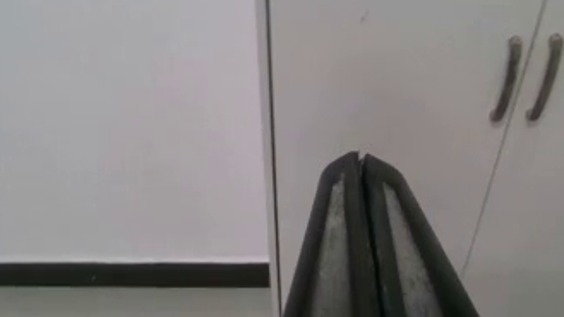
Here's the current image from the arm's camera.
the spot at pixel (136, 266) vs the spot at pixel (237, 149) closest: spot at pixel (237, 149)
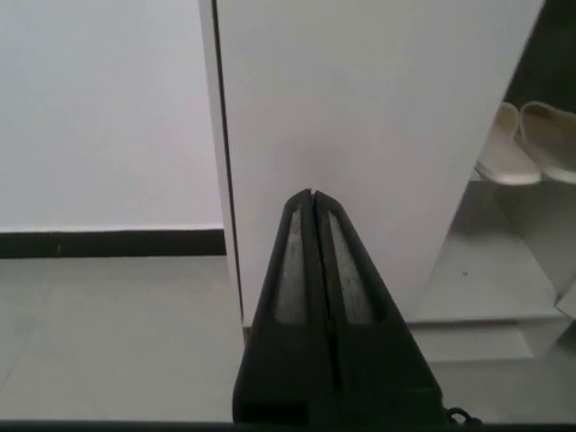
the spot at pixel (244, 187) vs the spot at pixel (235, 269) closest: spot at pixel (244, 187)
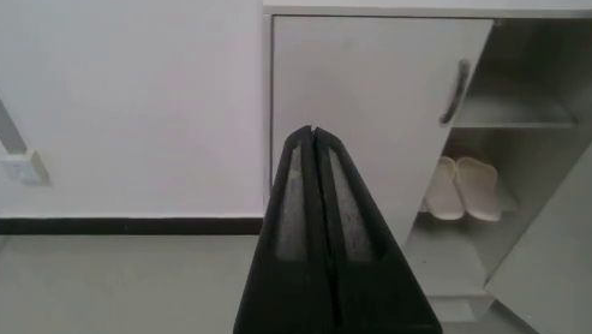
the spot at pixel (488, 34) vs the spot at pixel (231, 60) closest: spot at pixel (488, 34)
